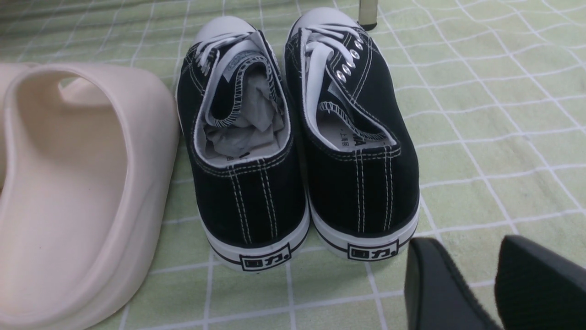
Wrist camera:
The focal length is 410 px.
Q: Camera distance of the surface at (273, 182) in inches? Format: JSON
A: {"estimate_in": 9}
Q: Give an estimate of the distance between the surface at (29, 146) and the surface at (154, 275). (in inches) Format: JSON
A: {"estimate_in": 5}
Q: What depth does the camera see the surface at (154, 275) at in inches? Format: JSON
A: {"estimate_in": 11}
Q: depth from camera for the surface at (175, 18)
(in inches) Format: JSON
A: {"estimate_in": 22}
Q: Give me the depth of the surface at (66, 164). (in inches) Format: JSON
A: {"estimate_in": 12}
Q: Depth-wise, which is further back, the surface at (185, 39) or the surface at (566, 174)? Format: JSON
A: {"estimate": "surface at (185, 39)"}
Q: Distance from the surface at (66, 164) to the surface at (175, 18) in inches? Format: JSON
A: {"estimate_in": 12}
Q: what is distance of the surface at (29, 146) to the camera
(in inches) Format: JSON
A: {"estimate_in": 11}
